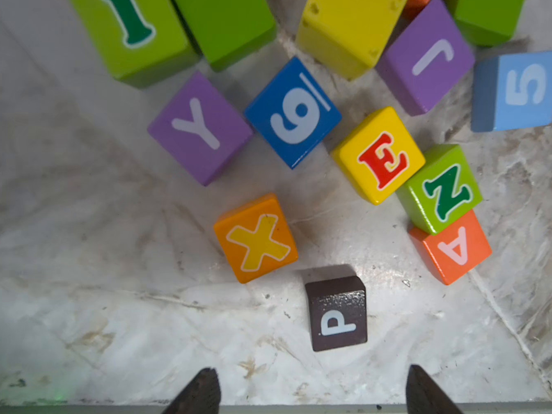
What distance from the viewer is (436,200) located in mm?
116

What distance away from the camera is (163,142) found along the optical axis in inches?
4.51

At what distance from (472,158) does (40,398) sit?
0.821 feet

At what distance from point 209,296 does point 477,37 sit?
0.547ft

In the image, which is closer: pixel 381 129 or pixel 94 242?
pixel 381 129

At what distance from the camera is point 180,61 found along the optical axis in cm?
11.3

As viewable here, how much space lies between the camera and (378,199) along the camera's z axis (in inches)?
4.58

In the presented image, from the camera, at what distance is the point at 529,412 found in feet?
0.546

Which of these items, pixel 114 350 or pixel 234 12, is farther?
pixel 114 350

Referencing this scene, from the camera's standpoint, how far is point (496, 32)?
0.353 ft

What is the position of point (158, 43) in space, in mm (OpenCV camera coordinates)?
(-39, -52, 104)

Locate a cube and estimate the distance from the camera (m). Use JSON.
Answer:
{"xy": [452, 248], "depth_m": 0.126}

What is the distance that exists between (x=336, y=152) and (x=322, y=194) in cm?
2.5

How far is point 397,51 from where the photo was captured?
0.357 feet

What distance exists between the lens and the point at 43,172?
13.1 cm

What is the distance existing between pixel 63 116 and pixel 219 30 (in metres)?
0.073

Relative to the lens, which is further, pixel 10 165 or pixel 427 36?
pixel 10 165

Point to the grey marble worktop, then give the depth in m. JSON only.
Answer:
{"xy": [51, 267], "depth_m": 0.139}

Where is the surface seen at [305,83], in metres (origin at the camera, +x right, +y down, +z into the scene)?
(0.012, -0.045, 0.111)
